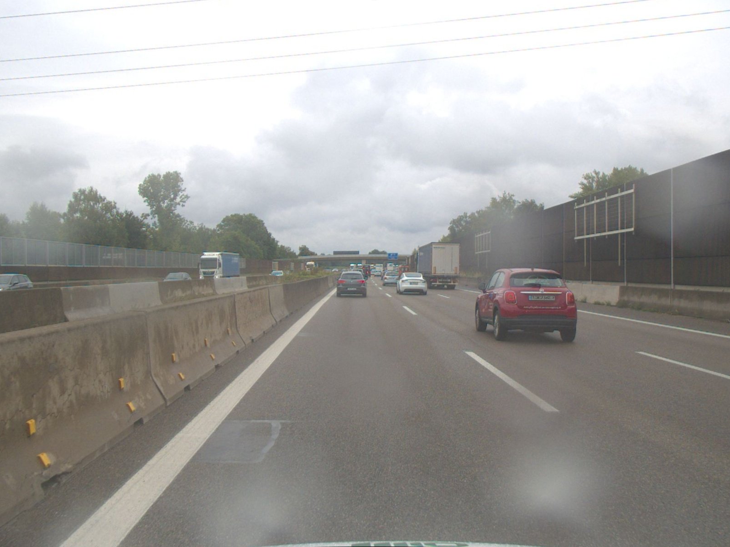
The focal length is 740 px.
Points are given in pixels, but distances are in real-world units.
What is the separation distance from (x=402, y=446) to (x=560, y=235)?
48.9 meters

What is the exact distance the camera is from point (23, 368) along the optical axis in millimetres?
4913

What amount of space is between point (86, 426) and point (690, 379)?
8.31 metres

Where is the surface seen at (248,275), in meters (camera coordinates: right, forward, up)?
(-8.62, 54.58, -0.13)

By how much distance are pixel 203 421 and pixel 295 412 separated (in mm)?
1032

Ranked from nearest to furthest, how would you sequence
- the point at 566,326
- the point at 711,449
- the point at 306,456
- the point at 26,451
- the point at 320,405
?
the point at 26,451
the point at 306,456
the point at 711,449
the point at 320,405
the point at 566,326

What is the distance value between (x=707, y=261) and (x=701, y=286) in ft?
4.48

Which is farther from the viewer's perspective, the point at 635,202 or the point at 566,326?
the point at 635,202

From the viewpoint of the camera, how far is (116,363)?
6811 millimetres

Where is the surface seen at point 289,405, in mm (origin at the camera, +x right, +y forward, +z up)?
(-831, 8174, -1392)

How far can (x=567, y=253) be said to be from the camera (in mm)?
51718

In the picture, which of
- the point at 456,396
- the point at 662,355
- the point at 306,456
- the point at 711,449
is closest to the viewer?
the point at 306,456

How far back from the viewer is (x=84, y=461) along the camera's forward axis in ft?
17.9

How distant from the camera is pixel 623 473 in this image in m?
5.59

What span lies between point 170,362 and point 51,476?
12.3ft

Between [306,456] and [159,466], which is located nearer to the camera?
[159,466]

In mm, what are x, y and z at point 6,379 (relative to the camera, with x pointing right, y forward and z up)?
(-2246, 4639, -635)

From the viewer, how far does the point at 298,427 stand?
694cm

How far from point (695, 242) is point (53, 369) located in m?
31.6

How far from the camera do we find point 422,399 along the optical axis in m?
8.55

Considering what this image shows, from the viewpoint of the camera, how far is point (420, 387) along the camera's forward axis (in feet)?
30.8

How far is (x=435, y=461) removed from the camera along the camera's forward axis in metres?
5.88

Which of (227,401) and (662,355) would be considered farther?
(662,355)
